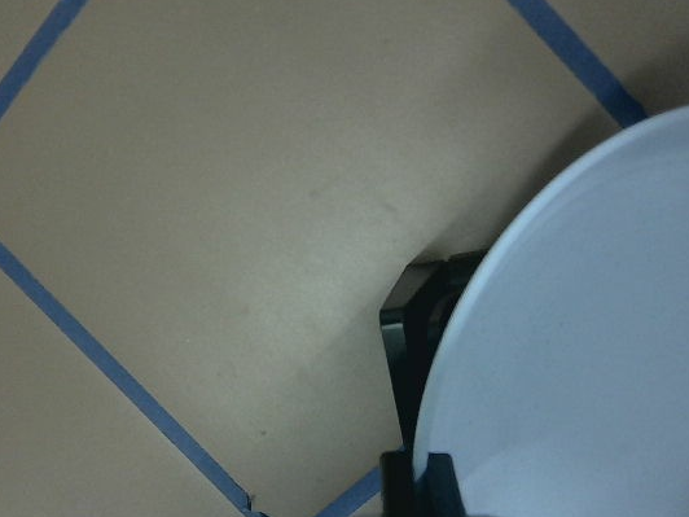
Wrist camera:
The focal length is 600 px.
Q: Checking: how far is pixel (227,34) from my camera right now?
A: roughly 0.245 m
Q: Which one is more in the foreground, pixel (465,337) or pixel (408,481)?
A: pixel (408,481)
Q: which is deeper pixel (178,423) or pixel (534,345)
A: pixel (178,423)
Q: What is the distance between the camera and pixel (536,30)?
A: roughly 0.222 m
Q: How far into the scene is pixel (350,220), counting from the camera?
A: roughly 0.248 m
